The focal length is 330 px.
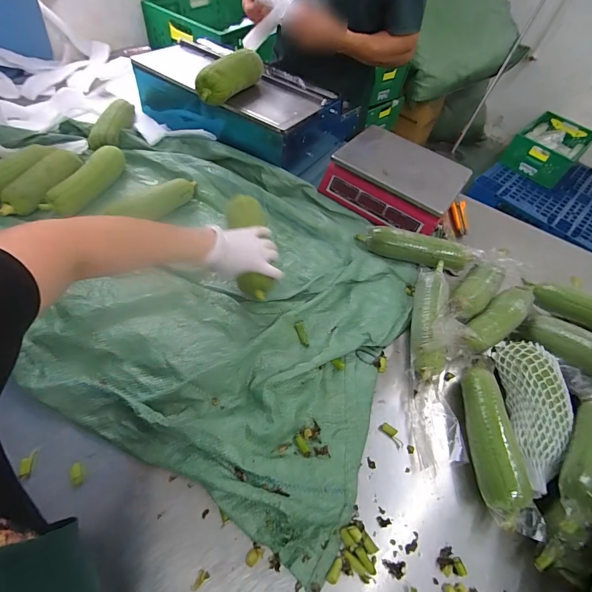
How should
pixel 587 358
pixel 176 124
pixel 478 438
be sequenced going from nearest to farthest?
pixel 478 438
pixel 587 358
pixel 176 124

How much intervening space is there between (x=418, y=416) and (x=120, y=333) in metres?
0.508

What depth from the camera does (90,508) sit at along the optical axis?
1.434 feet

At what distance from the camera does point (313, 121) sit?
80.7 centimetres

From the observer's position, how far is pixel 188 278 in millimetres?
656

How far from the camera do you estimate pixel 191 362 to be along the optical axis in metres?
0.547

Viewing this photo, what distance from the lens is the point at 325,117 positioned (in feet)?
2.770

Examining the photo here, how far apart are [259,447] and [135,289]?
1.193ft

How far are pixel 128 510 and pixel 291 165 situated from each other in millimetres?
765

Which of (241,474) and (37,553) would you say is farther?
(241,474)

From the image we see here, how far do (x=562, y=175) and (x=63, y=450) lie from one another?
8.474 feet

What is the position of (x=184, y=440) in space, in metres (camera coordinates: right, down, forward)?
(-0.155, 0.200, 0.464)

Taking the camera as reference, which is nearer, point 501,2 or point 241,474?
point 241,474

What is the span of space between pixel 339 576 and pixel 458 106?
2.462 meters

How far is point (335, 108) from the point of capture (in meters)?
0.868

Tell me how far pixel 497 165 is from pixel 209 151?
6.530 feet

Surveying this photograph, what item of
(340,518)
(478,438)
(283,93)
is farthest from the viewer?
(283,93)

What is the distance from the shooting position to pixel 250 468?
0.458 m

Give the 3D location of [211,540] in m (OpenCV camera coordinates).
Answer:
(-0.109, 0.313, 0.429)

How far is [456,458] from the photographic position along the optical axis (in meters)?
0.469

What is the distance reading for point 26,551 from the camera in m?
0.211

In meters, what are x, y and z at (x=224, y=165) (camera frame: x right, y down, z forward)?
(-0.180, -0.326, 0.834)
